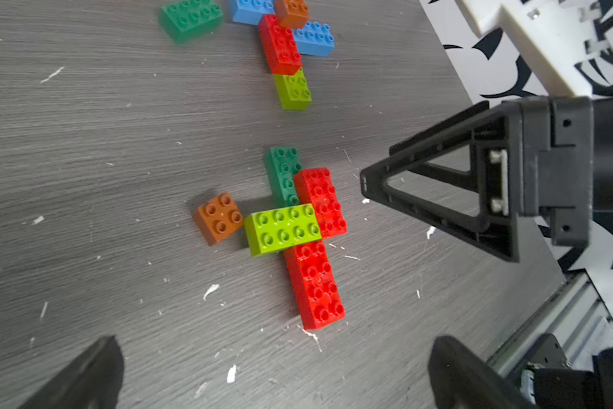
Input: If someone viewed this photo upside down, would the dark green lego brick @ (189, 18) look higher than the lime brick @ (278, 228) to them?
Output: No.
Input: Treated as a south-up map, would the lime brick @ (278, 228) lie to the north of the dark green lego brick @ (189, 18)?
Output: Yes.
